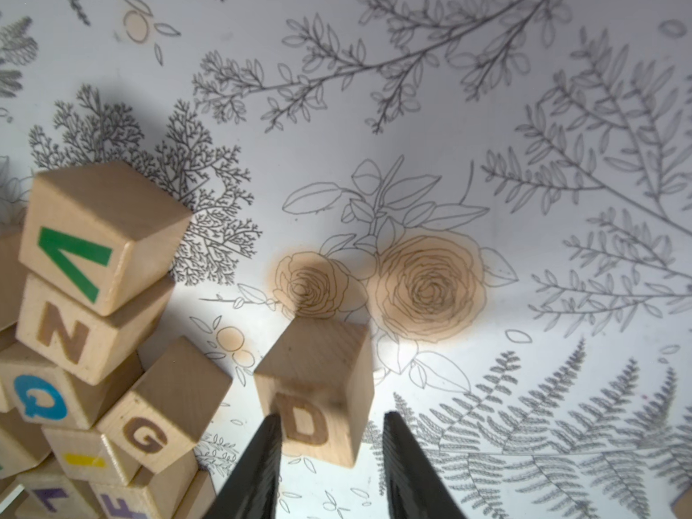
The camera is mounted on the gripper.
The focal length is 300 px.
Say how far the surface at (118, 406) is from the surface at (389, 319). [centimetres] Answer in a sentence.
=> As the crow flies, the surface at (118, 406) to the surface at (389, 319) is 9.9 centimetres.
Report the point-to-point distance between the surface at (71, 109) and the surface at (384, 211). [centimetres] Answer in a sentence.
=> The actual distance between the surface at (71, 109) and the surface at (384, 211) is close to 10.7 centimetres.
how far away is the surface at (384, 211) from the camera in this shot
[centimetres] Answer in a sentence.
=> Measured from the camera, the surface at (384, 211) is 9.6 centimetres away.
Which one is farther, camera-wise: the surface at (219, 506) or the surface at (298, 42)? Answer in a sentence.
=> Given the surface at (219, 506) and the surface at (298, 42), the farther one from the lens is the surface at (298, 42).
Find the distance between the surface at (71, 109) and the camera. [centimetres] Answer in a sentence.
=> The distance between the lens and the surface at (71, 109) is 9.2 centimetres.
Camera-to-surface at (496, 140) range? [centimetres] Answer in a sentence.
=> The camera's distance to the surface at (496, 140) comes out to 8.6 centimetres.
